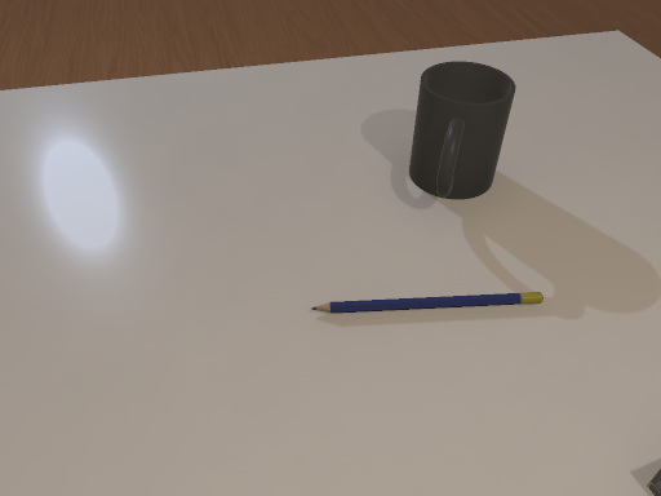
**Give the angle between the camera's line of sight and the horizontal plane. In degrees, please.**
42

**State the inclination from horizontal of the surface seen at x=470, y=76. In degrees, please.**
90

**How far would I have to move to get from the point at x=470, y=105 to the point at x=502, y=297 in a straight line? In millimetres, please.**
127

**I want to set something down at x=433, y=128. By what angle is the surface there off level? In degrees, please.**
90

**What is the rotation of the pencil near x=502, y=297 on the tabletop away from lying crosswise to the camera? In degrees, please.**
5

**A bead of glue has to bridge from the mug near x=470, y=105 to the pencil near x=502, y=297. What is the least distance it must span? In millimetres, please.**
75

